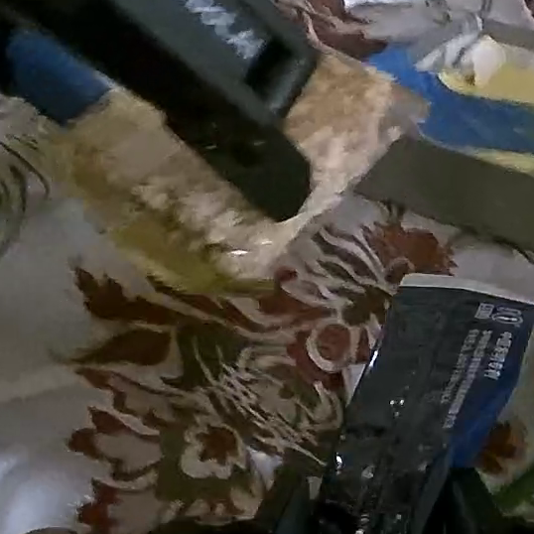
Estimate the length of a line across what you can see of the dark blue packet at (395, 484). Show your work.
True size ≈ 2.0 cm
Opposite edges: (328, 460), (442, 501)
Size in pixels = sqrt((442 - 328)^2 + (501 - 460)^2) = 121 px
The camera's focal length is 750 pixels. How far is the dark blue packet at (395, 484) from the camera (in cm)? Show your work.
Depth = focal length * true size / size in pixels = 750 * 2.0 / 121 = 12.4 cm
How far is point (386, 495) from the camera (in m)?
0.120
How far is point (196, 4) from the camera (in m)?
0.101
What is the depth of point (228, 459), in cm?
19.9
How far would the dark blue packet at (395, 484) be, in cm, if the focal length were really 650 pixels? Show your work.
Depth = focal length * true size / size in pixels = 650 * 2.0 / 121 = 10.7 cm
